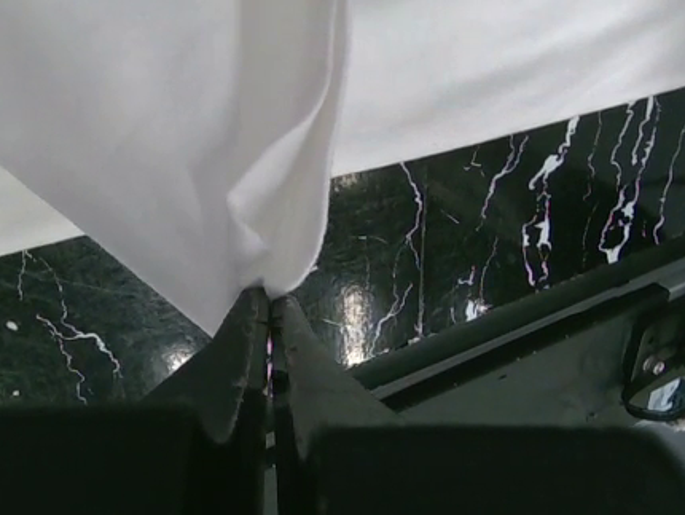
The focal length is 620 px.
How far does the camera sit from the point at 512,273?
34.2cm

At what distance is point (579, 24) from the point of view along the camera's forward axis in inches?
10.95

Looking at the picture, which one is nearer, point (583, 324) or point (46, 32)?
point (46, 32)

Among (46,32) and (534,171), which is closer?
(46,32)

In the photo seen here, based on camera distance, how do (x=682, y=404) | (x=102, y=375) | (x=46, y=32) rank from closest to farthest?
(x=46, y=32), (x=102, y=375), (x=682, y=404)

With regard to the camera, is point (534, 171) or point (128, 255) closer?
point (128, 255)

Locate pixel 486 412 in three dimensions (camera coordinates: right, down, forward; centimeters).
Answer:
(8.5, 9.2, 38.6)

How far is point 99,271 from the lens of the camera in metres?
0.221

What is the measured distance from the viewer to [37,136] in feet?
0.619

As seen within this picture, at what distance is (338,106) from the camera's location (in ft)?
0.711

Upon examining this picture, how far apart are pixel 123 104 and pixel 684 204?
1.128 feet

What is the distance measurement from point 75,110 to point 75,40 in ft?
0.072

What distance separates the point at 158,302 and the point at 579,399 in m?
0.310

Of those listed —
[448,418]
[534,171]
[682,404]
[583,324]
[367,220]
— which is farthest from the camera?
[682,404]

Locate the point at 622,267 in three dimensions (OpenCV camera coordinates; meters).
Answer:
(0.168, 0.005, 0.394)

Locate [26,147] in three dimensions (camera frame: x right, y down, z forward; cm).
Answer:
(-10.1, -3.5, 18.8)

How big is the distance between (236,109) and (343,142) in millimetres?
47

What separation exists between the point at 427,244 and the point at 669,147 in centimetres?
16.5

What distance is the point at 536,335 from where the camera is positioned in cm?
38.2

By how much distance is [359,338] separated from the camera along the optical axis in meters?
0.305

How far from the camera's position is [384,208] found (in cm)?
27.6

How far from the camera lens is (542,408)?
0.416 meters

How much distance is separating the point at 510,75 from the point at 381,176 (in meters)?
0.071
